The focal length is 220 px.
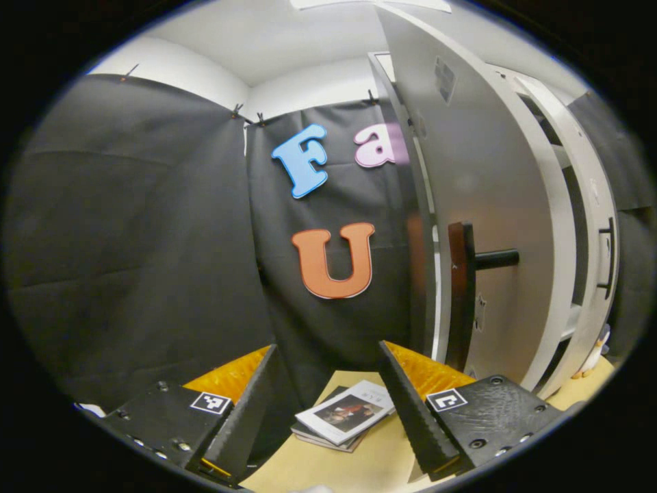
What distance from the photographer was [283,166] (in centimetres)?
90.2

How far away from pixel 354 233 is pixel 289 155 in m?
0.49

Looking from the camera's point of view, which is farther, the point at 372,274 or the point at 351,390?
the point at 372,274

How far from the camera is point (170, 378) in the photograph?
439 millimetres

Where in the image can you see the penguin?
(595, 352)

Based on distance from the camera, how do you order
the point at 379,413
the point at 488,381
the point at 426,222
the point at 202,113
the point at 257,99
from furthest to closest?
the point at 257,99, the point at 202,113, the point at 379,413, the point at 426,222, the point at 488,381

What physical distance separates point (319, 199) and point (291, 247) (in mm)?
254

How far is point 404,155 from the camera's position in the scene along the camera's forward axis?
33.0 cm

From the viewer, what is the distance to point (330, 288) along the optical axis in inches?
34.13

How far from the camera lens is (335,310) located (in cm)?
86.4

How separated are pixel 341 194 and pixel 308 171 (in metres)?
0.18

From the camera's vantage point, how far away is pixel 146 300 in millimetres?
453

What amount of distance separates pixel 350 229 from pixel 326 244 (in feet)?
0.38

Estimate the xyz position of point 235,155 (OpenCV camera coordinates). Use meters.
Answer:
(-0.399, -0.447, 0.807)

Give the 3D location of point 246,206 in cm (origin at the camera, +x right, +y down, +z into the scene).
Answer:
(-34.2, -18.9, 84.9)

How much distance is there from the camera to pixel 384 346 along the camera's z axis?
0.436 ft

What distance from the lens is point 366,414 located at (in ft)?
1.33

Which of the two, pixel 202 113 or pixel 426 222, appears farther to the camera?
pixel 202 113
